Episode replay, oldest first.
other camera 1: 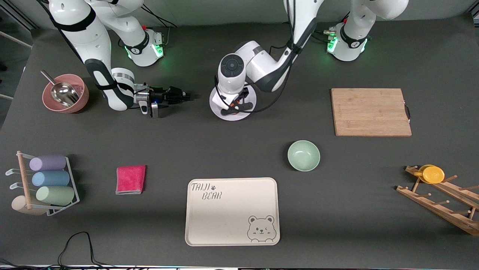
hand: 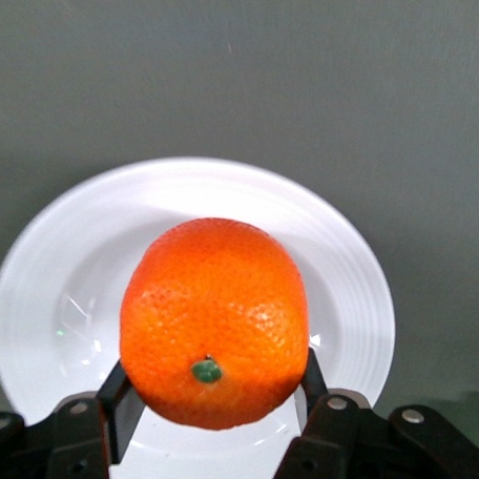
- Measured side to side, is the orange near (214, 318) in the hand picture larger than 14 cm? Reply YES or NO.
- NO.
